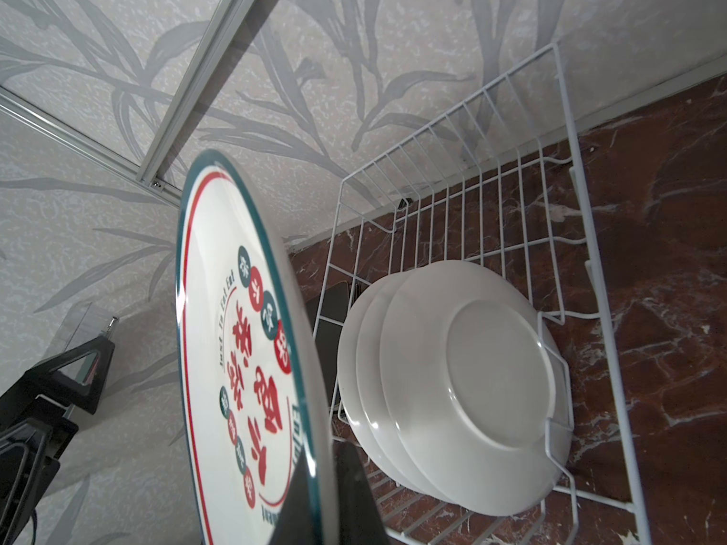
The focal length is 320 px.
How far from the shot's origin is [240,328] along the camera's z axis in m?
0.152

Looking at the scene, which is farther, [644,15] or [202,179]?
[644,15]

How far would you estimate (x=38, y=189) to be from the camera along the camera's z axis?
578mm

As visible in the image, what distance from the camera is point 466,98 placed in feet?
1.395

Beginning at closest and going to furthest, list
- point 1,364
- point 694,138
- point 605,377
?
point 605,377 < point 694,138 < point 1,364

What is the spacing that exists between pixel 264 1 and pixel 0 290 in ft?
2.185

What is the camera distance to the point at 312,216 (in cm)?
77.6

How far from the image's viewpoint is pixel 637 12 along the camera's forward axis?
36.5 cm

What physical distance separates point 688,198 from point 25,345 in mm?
977

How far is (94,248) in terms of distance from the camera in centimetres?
63.4

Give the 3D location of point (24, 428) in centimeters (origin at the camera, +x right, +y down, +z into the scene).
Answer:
(-22.0, 9.5, 18.2)

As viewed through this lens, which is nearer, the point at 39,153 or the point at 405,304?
the point at 405,304

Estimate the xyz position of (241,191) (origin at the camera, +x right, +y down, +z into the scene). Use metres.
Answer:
(-0.035, -0.021, 0.087)

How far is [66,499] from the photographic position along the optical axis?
54.6cm

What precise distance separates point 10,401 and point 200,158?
29.0 cm

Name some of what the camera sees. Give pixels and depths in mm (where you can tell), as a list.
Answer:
- white wire dish rack (572,181)
- round white plate (235,353): 162 mm

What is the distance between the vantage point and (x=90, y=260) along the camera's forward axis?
626mm

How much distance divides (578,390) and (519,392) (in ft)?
0.308
